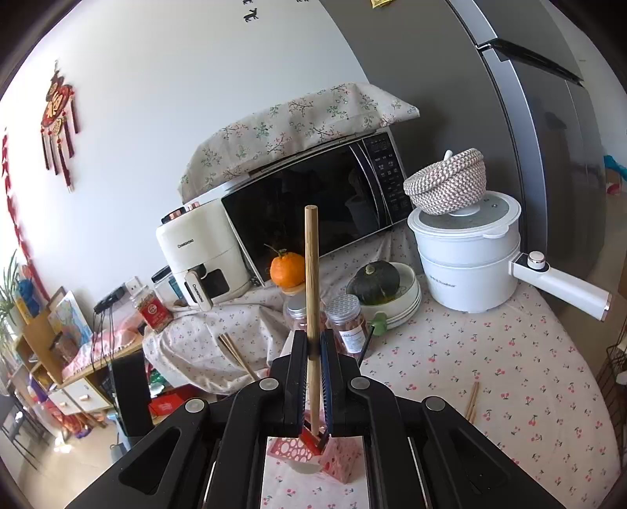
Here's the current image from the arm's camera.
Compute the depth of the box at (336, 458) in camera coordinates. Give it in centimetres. 22.4 cm, roughly.
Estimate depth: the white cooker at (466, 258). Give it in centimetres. Its depth is about 33.6 cm.
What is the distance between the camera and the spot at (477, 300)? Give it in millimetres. About 368 mm.
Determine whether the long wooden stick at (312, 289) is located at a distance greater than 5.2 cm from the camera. Yes.
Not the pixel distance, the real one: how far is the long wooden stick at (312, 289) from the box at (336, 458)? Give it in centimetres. 23.1 cm
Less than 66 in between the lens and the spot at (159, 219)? Yes.
